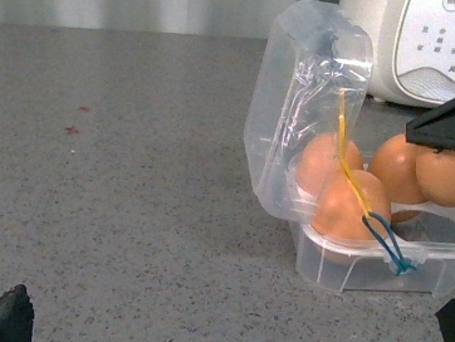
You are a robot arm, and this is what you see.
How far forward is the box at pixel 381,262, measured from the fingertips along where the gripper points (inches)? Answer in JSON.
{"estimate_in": 5.2}
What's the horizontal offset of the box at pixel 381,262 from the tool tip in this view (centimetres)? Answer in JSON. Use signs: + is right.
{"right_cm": 9.0}
